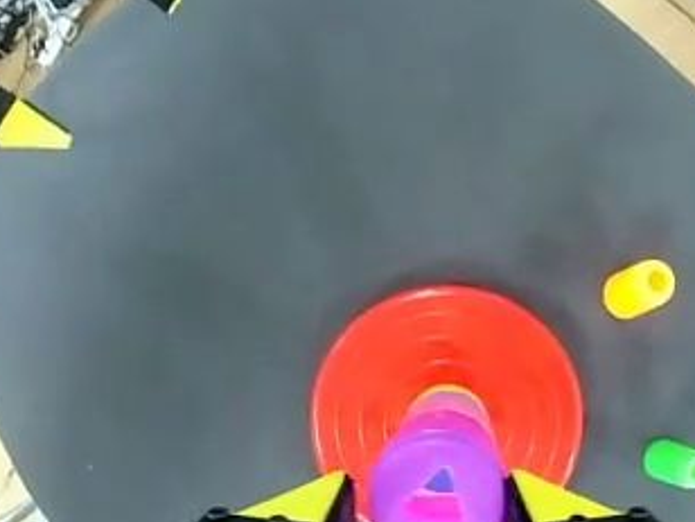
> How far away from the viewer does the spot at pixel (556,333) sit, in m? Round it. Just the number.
0.29
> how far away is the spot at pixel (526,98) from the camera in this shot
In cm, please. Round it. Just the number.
33
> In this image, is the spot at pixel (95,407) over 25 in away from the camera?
no
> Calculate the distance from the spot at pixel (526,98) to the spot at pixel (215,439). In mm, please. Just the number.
336
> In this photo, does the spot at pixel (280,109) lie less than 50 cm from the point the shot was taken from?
yes
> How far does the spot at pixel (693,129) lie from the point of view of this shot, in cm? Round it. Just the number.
30
